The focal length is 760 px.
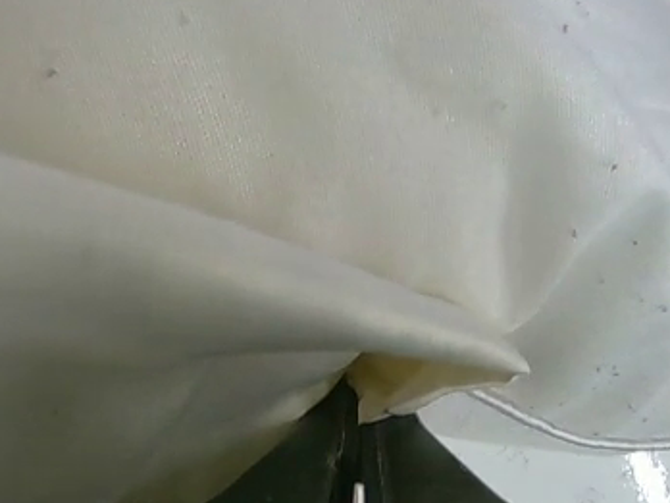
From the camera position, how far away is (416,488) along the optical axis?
85 millimetres

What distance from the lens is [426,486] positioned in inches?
3.37

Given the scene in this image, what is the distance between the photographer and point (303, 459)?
0.095 meters

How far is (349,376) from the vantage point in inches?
5.32

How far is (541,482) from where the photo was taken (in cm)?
35.0

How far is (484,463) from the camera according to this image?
336 mm

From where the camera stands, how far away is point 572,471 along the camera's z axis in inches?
14.02

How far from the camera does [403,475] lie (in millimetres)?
89

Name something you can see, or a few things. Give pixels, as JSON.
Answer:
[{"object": "pillowcase", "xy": [407, 380]}]
